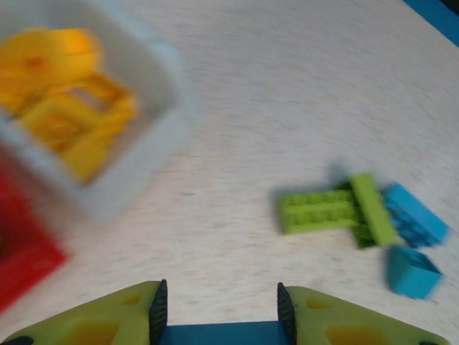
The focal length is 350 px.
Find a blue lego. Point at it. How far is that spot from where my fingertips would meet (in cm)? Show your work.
Where the fingertips would meet: pixel (224, 302), depth ≈ 9.3 cm
Blue lego: pixel (421, 229), depth ≈ 29.9 cm
Ahead = object depth - fingertip depth = 29.9 - 9.3 = 20.6 cm
Right of the fingertips ≈ 17.5 cm
Down from the fingertips ≈ 1.2 cm
Distance = √(ahead² + right² + down²) = √(20.6² + 17.5² + 1.2²) = 27.1 cm
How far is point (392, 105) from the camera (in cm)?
37.8
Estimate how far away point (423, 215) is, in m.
0.301
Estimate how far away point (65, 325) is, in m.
0.067
